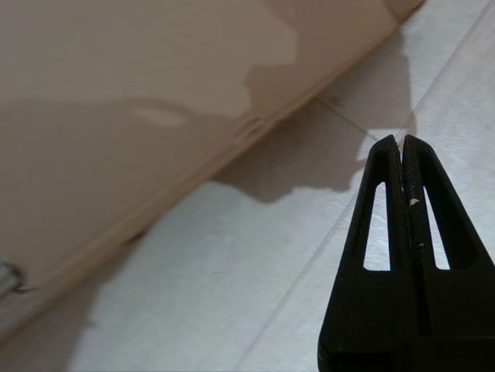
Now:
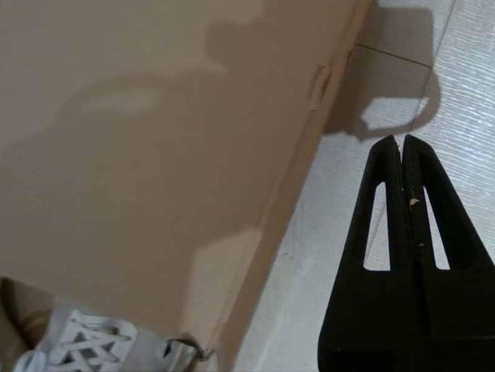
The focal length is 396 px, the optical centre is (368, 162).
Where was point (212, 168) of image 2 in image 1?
[208, 173]
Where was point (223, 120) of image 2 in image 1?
[232, 140]
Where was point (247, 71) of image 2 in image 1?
[264, 111]
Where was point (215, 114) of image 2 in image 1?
[228, 134]
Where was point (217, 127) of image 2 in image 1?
[225, 143]
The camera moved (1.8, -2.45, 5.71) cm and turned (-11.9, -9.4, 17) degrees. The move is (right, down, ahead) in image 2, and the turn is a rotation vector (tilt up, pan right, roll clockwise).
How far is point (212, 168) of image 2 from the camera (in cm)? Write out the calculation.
In image 1: (208, 173)
Lens distortion: small
Corrected for the turn = (208, 173) rotated by (11.9, 9.4, -17) degrees = (276, 128)
Shift in x = 276 - 212 = 64 px
Pixels from centre = 276 - 368 = -92 px
Depth = (focal length · move right - pixels from centre · move ahead) / shift = (396 · 1.8 - (-92) · 5.71) / 64 = (712.8 - (-525.32)) / 64 = 1238.12 / 64 = 19.3 cm
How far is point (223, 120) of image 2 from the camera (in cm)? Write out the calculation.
In image 1: (232, 140)
Lens distortion: small
Corrected for the turn = (232, 140) rotated by (11.9, 9.4, -17) degrees = (286, 90)
Shift in x = 286 - 223 = 63 px
Pixels from centre = 286 - 368 = -82 px
Depth = (focal length · move right - pixels from centre · move ahead) / shift = (396 · 1.8 - (-82) · 5.71) / 63 = (712.8 - (-468.22)) / 63 = 1181.02 / 63 = 18.7 cm
